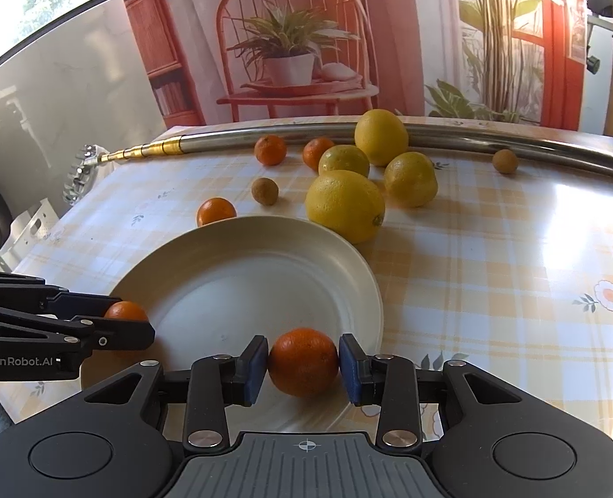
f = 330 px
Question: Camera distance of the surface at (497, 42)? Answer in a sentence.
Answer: The surface at (497, 42) is at a depth of 50.5 cm.

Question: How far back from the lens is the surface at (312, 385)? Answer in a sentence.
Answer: Along the camera's viewing axis, the surface at (312, 385) is 12.6 cm out.

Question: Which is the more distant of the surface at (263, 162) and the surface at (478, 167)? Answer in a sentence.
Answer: Between the surface at (263, 162) and the surface at (478, 167), the object deeper in the scene is the surface at (263, 162).

